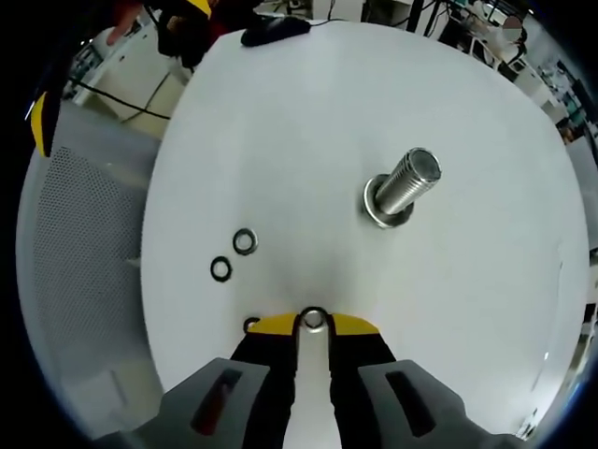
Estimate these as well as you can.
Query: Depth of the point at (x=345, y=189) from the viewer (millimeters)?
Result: Around 137 millimeters.
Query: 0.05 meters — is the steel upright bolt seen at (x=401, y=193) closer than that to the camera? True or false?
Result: False.
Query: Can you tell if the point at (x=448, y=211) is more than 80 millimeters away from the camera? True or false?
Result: True.
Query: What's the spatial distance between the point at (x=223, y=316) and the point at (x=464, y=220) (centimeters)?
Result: Around 20.6 centimeters.
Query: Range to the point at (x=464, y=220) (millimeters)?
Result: Around 128 millimeters.
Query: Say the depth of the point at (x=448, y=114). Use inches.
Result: Around 5.9 inches.
